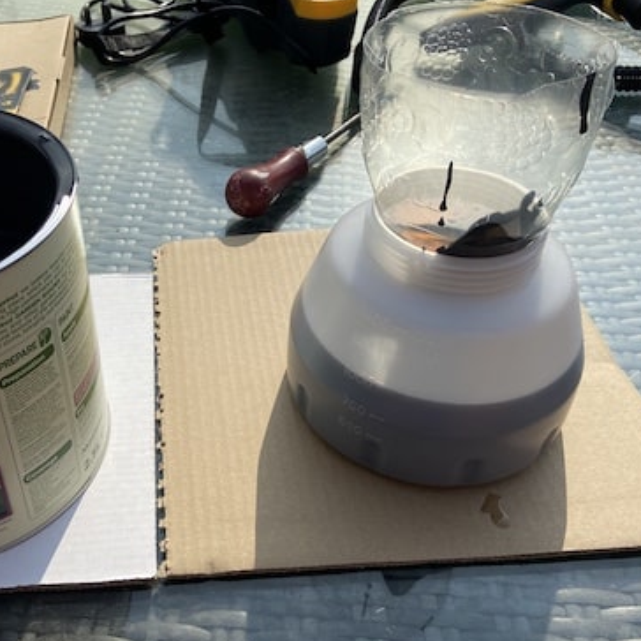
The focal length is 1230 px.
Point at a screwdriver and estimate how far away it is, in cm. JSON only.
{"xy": [282, 171], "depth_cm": 76.7}
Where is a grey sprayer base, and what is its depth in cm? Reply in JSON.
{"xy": [418, 419], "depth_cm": 55.9}
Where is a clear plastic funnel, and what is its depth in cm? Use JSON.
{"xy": [479, 120], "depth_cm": 64.1}
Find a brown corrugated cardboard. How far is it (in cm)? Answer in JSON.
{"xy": [353, 508], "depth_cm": 58.2}
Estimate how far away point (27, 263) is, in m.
0.490
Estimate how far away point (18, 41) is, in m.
0.900
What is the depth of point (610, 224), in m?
0.765
